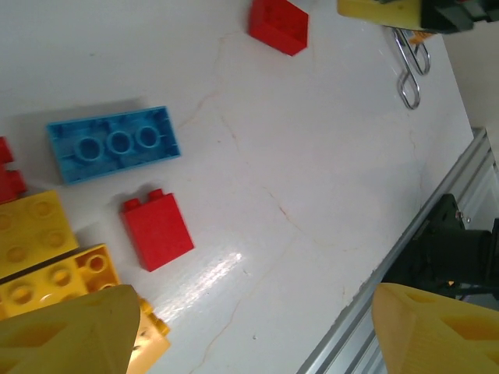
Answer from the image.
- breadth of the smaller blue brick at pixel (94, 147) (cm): 3.0
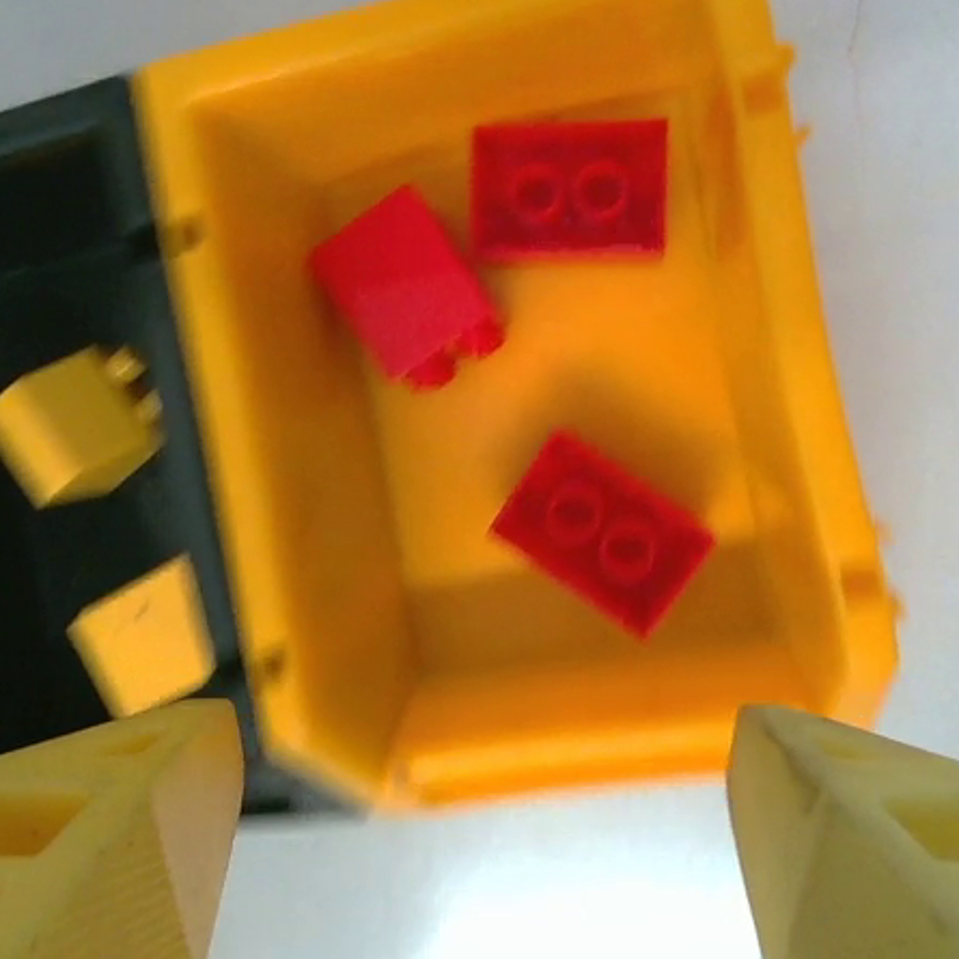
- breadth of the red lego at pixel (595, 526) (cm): 3.1
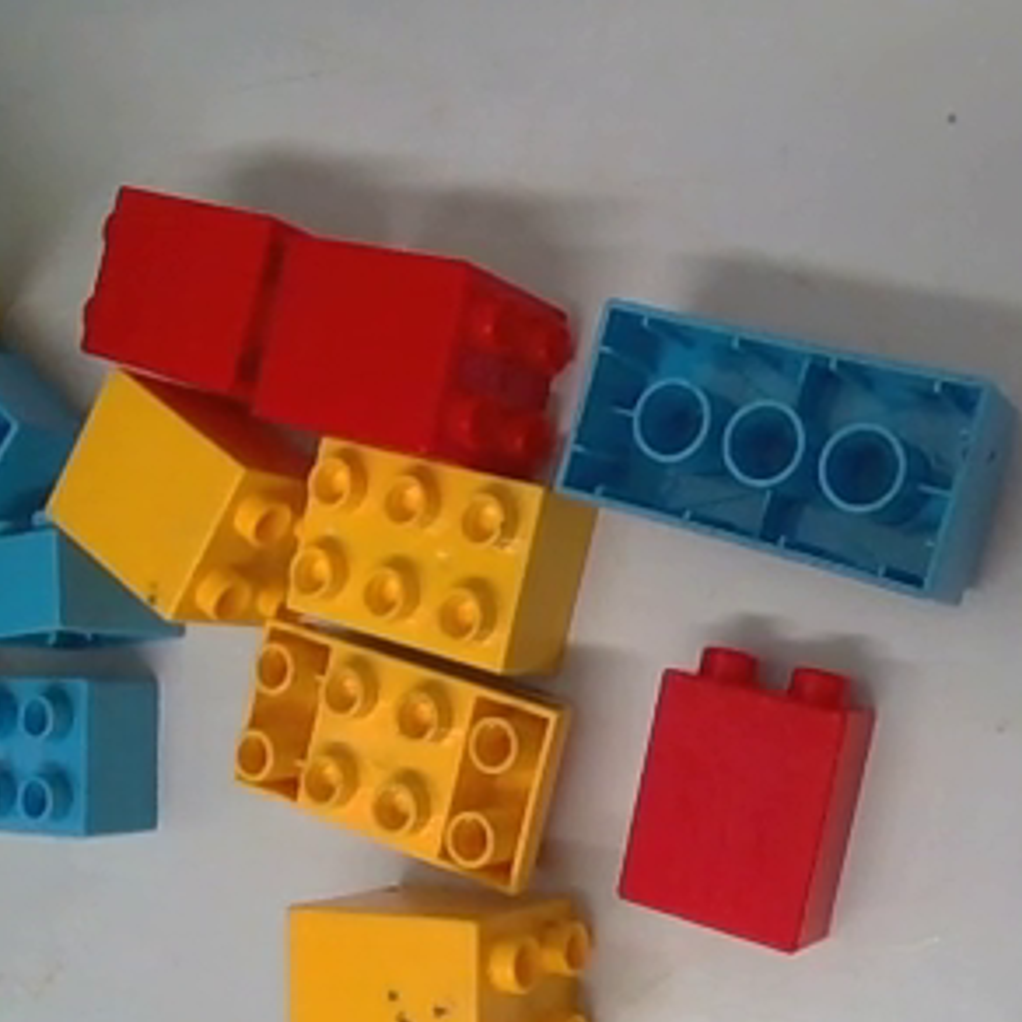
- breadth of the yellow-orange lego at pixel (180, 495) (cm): 4.4
